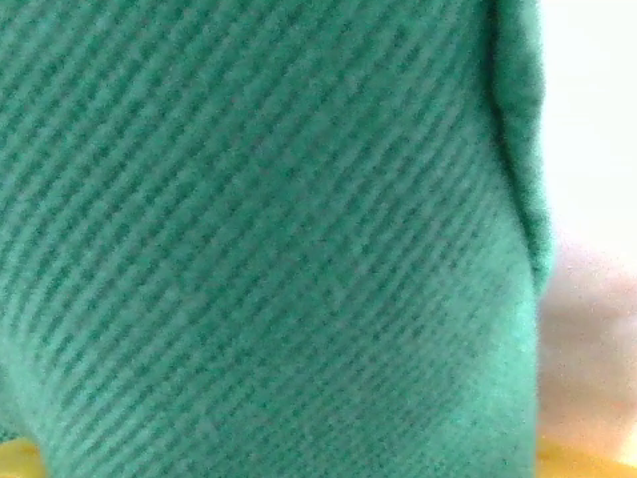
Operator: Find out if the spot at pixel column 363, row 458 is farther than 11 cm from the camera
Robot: no
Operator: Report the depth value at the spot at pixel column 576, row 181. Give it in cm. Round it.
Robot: about 7 cm
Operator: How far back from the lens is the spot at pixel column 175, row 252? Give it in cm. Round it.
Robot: about 5 cm
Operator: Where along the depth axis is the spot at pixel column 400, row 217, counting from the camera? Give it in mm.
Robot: about 52 mm
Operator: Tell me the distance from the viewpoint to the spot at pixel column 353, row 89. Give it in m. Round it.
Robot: about 0.05 m
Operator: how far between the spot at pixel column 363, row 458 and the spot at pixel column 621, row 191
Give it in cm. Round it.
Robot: about 5 cm
